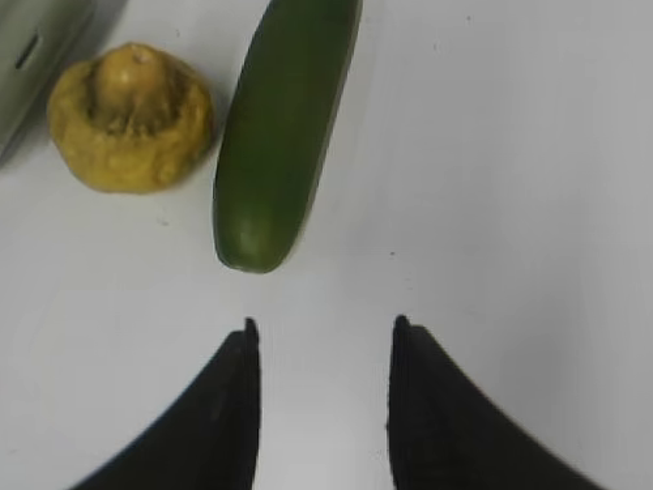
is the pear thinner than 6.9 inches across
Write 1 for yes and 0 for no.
1
